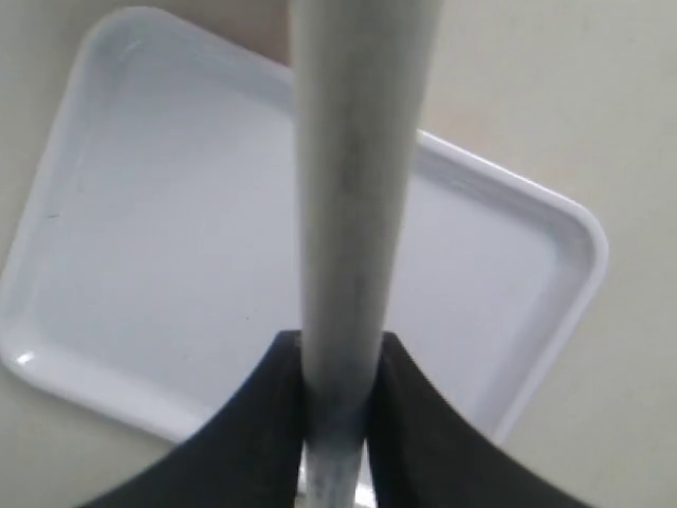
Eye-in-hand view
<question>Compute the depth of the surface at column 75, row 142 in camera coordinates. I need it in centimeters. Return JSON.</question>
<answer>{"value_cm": 24.3}</answer>
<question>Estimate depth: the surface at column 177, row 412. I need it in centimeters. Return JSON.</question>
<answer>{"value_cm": 27.5}</answer>
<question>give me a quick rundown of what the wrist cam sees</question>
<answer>A pale, rod-like object runs down the middle of the view, with its lower end between dark gripper fingers. Behind it is a white tray with rounded corners and a raised rim, sitting at an angle on a beige surface. Nothing is clearly visible in the part of the tray that isn't blocked.</answer>
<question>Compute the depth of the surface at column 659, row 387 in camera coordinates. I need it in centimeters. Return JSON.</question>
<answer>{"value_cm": 26.5}</answer>
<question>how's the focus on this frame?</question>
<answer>It's soft overall, with blurry edges on most things in view.</answer>
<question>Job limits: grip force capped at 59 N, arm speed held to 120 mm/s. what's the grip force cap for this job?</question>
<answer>The grip force is capped at 59 N.</answer>
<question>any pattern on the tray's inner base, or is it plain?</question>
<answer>Mostly plain, with a tiny dark speck</answer>
